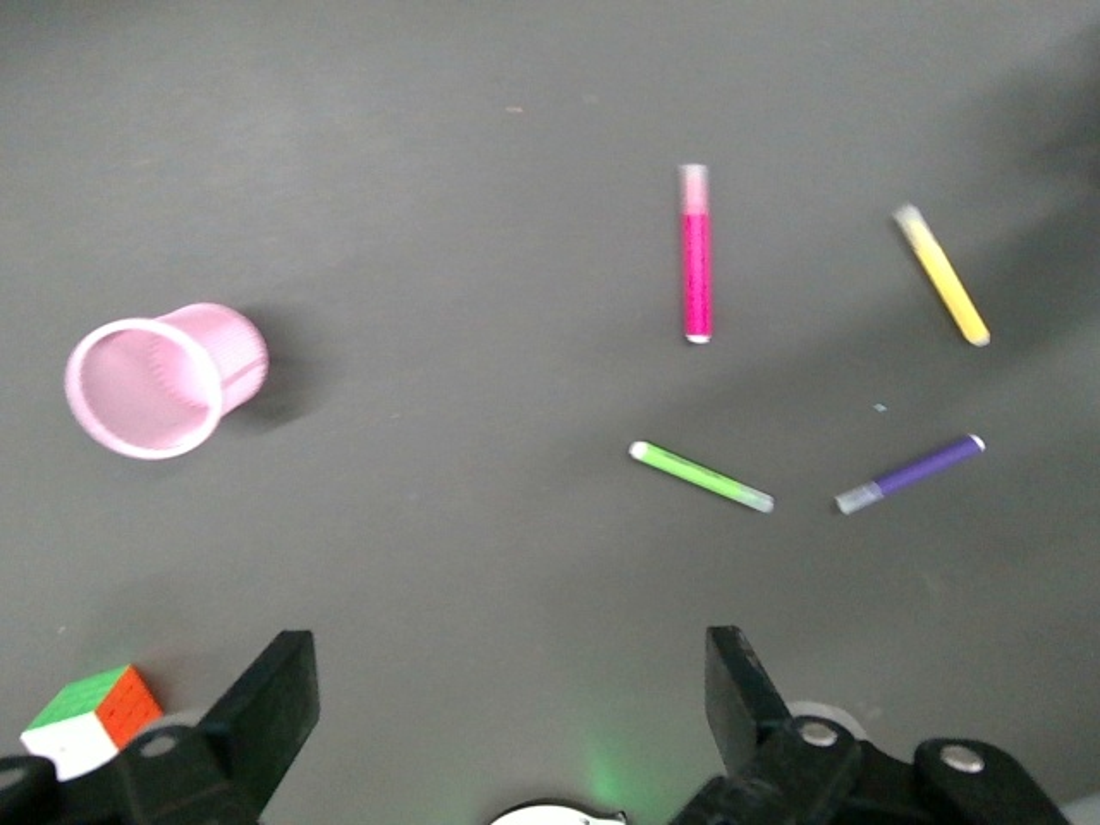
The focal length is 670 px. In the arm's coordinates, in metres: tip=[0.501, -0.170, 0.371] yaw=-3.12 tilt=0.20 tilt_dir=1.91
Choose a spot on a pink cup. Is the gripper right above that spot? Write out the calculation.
Pink cup: at (150, 382)
Spot straight below the gripper: (511, 368)
Error right in the picture: about -0.267 m
Error up in the picture: about 0.005 m (measured parallel to the ground, though from here the point appears below the landing spot)
Picture right, in the arm's axes = (cos(yaw), sin(yaw)) = (cos(-3.12), sin(-3.12)) = (-1.000, -0.022)
Picture up, in the arm's axes = (-sin(yaw), cos(yaw)) = (0.022, -1.000)
Move = error right * picture right + error up * picture up = -0.267 * (-1.000, -0.022) + 0.005 * (0.022, -1.000) = (0.267, 0.001) m
Target = tip + move = (0.501, -0.170) + (0.267, 0.001) = (0.768, -0.169) m
Distance to move = sqrt(0.267^2 + 0.001^2) = 0.267 m
Lined up (within 0.02 m)? 0.267 >= 0.02, so no
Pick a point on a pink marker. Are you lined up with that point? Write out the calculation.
Pink marker: at (693, 176)
Spot straight below the gripper: (511, 368)
Error right in the picture: about 0.141 m
Error up in the picture: about 0.141 m
Picture right, in the arm's axes = (cos(yaw), sin(yaw)) = (cos(-3.12), sin(-3.12)) = (-1.000, -0.022)
Picture up, in the arm's axes = (-sin(yaw), cos(yaw)) = (0.022, -1.000)
Move = error right * picture right + error up * picture up = 0.141 * (-1.000, -0.022) + 0.141 * (0.022, -1.000) = (-0.138, -0.144) m
Target = tip + move = (0.501, -0.170) + (-0.138, -0.144) = (0.363, -0.314) m
Distance to move = sqrt((-0.138)^2 + (-0.144)^2) = 0.199 m
Lined up (within 0.02 m)? 0.199 >= 0.02, so no
